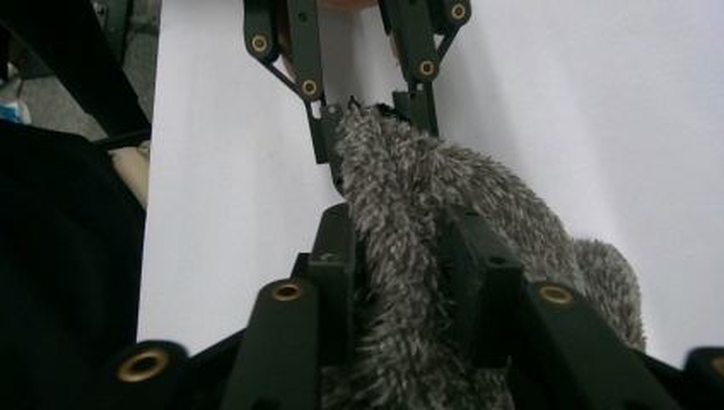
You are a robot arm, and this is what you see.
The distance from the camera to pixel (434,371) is 0.076m.
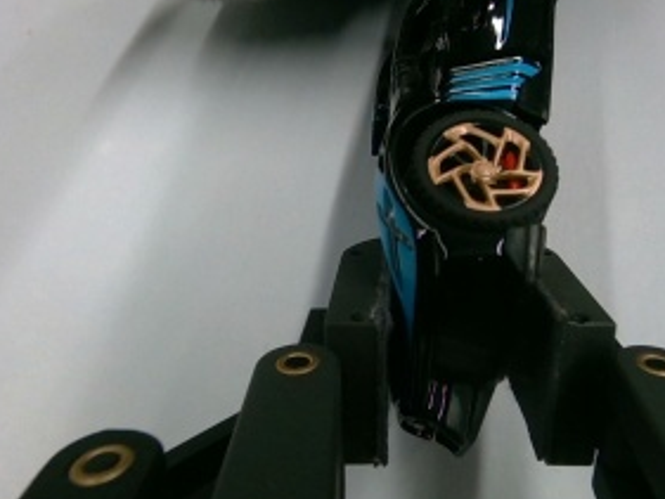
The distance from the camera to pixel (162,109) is 0.174m.
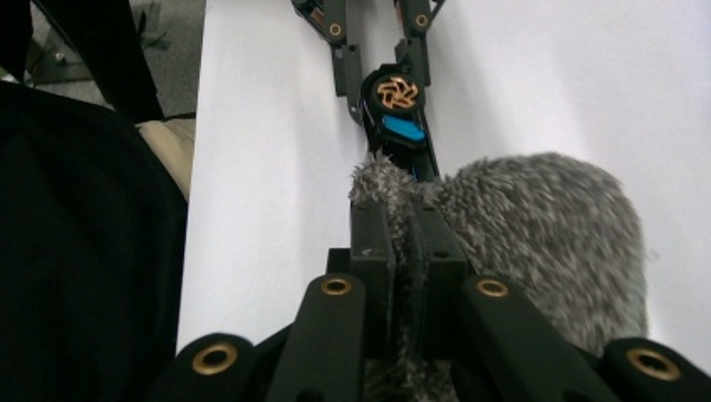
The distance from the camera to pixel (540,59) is 0.244m.
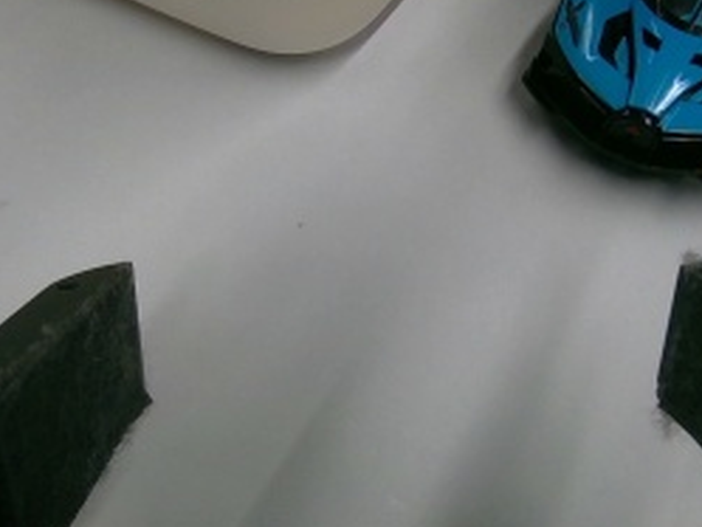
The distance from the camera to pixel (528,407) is 0.135m.
